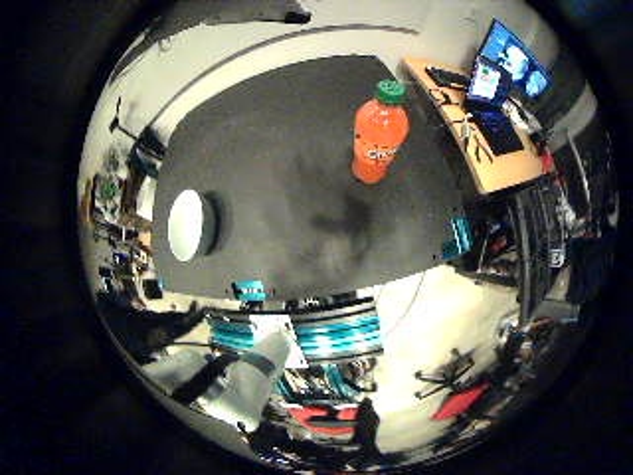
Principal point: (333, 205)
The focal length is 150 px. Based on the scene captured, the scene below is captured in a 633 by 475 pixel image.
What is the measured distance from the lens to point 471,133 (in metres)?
0.397

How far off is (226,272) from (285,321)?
20.2 centimetres

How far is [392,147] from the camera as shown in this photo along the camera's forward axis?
7.59 inches

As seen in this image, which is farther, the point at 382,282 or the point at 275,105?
the point at 275,105

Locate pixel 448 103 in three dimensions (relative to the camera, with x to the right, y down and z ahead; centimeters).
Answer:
(38.4, -36.8, 42.5)

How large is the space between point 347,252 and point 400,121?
249 mm

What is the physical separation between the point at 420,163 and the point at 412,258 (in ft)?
0.752

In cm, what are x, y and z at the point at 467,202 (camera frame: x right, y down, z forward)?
(86.6, 0.5, 88.1)

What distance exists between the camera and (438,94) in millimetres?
446

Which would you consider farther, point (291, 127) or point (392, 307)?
point (392, 307)

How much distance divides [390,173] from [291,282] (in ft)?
1.074

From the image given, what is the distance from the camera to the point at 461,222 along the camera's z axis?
310 millimetres

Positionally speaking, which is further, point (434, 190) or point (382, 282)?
point (434, 190)

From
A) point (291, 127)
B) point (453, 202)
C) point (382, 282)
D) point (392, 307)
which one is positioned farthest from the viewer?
point (392, 307)

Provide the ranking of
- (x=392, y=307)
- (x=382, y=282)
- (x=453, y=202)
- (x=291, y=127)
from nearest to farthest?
(x=382, y=282)
(x=453, y=202)
(x=291, y=127)
(x=392, y=307)

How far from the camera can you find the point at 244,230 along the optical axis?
12.41 inches

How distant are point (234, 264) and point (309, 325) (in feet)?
0.825

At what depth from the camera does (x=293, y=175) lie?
351 mm

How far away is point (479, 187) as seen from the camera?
13.98 inches

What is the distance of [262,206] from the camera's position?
0.331 metres

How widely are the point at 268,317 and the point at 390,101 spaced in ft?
1.743

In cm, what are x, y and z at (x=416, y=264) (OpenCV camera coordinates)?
(14.9, 13.0, 28.6)

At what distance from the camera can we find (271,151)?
0.373 meters
